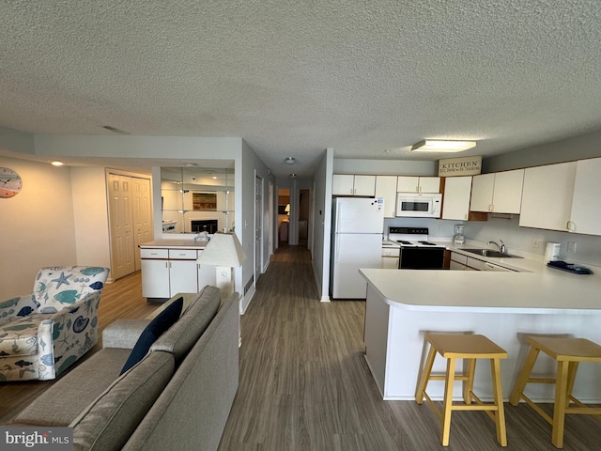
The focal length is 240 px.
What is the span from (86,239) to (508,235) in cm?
683

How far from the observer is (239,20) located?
3.53 feet

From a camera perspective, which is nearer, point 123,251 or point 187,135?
point 187,135

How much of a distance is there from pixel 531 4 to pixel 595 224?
96.3 inches

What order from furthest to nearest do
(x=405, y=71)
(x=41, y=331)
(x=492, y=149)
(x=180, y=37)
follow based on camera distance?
1. (x=492, y=149)
2. (x=41, y=331)
3. (x=405, y=71)
4. (x=180, y=37)

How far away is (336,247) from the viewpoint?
12.3 ft

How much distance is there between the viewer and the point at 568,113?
2.04 metres

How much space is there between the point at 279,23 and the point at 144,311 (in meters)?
3.65

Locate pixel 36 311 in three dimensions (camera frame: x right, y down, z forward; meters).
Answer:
(-2.58, 0.84, 2.35)

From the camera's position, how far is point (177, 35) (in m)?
1.18

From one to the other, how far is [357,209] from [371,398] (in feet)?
8.04

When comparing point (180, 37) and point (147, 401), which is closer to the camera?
point (147, 401)

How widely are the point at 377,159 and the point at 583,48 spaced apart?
3121 millimetres

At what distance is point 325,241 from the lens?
3.74 meters

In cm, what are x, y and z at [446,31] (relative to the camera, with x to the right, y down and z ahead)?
(68, -90, 112)

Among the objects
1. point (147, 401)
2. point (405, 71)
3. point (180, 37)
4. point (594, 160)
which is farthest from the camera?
point (594, 160)

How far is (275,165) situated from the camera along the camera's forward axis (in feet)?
17.4

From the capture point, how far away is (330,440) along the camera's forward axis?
1545 millimetres

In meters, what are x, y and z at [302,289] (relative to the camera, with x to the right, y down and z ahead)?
(0.04, 1.14, 4.28)

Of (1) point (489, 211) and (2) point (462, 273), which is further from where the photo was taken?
(1) point (489, 211)

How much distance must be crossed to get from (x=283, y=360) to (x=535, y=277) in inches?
98.5

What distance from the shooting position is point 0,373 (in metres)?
1.89

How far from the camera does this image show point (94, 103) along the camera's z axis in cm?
204
